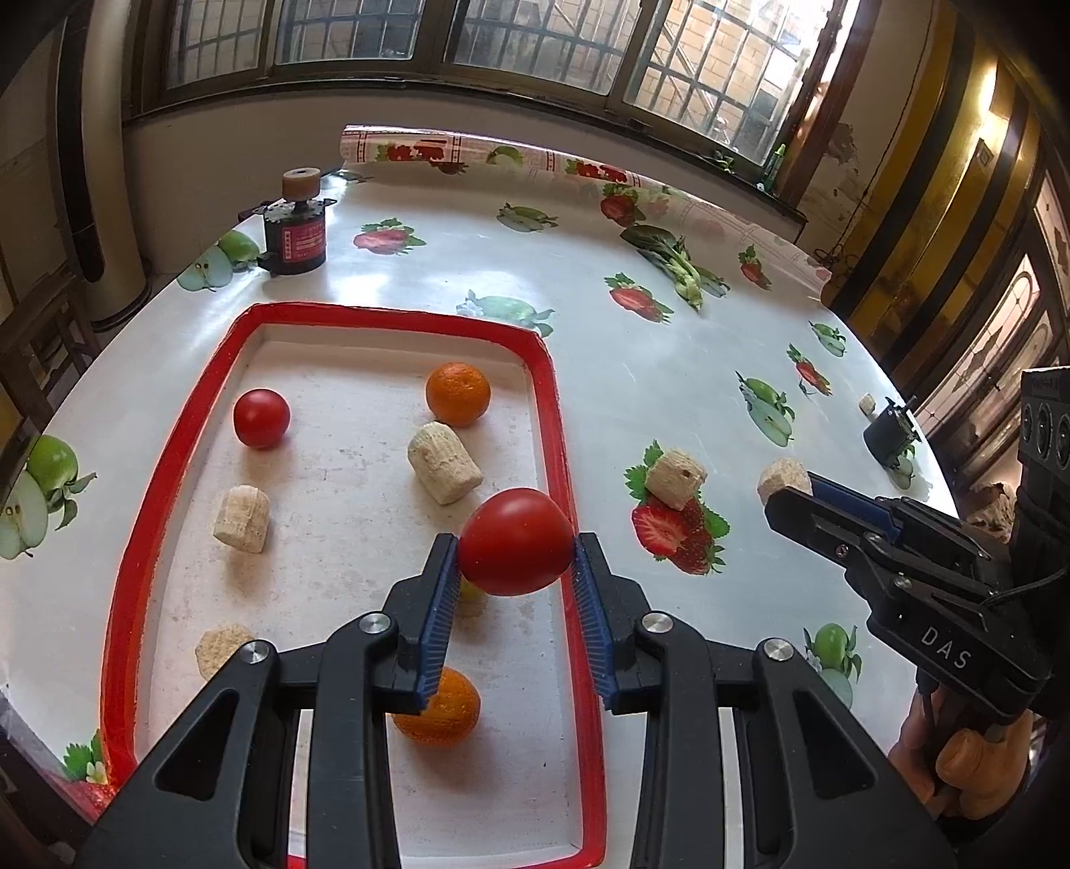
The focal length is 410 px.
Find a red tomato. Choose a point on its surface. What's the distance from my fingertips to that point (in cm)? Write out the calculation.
Where the fingertips would meet: at (513, 546), depth ≈ 13.1 cm
Red tomato: at (514, 547), depth ≈ 10.9 cm
Forward = object depth - fingertip depth = 10.9 - 13.1 = -2.2 cm
Right of the fingertips ≈ 0.0 cm
Down from the fingertips ≈ -0.5 cm
Distance = √(forward² + right² + down²) = √((-2.2)² + 0.0² + (-0.5)²) = 2.3 cm
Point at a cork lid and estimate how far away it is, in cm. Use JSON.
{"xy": [299, 182], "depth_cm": 25.3}
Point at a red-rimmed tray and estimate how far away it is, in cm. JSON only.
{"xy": [380, 324], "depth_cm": 25.7}
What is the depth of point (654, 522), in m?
0.234
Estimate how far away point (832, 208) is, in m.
0.989
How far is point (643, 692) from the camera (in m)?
0.065
